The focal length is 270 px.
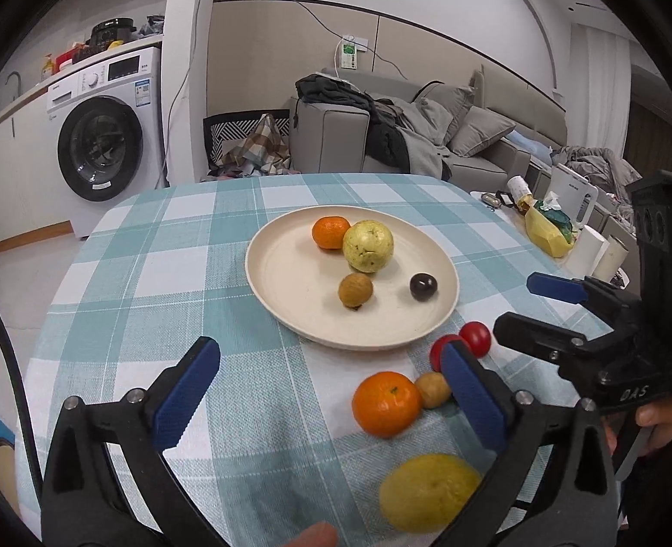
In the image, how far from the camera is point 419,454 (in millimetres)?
134

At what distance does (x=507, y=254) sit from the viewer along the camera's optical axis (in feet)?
1.090

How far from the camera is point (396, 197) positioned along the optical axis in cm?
42.8

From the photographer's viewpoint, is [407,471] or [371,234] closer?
[407,471]

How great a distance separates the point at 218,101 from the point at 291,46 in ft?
1.796

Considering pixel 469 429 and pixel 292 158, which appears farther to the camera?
pixel 292 158

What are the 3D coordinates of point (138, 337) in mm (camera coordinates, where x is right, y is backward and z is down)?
(-161, -170, 55)

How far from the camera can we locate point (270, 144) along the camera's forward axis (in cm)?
137.5

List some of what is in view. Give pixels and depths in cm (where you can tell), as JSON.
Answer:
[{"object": "yellow-green guava", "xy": [368, 246], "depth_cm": 22.6}, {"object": "yellow bag", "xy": [549, 233], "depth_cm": 50.7}, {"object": "dark plum", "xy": [424, 286], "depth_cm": 22.2}, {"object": "teal checked cloth", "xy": [173, 268], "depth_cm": 23.7}, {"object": "yellow fruit", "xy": [428, 492]}, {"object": "brown longan", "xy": [355, 291], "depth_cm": 20.8}]

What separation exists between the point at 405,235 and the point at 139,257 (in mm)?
309

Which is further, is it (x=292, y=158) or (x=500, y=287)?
(x=292, y=158)

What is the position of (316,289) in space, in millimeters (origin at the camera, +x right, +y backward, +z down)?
(-18, -235, 14)

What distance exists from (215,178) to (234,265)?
129.7 cm

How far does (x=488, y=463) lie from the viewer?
12.4 cm

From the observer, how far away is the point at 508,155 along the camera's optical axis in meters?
1.262

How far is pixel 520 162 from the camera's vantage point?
1.244m

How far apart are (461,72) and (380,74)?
0.764m

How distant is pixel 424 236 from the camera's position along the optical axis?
0.284 metres
